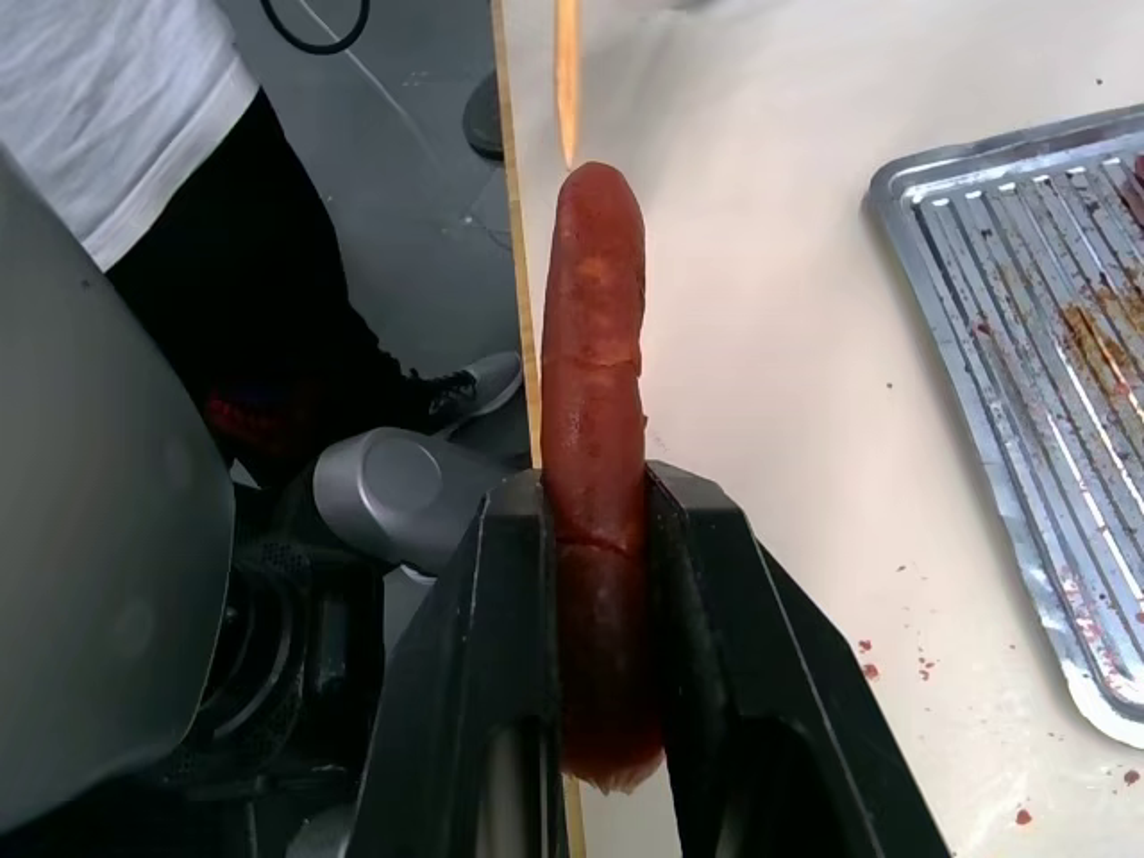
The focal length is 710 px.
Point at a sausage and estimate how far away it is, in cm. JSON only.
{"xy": [594, 299], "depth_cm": 9.8}
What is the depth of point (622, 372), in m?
0.094
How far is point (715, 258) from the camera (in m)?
0.320
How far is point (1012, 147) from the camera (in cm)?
28.4
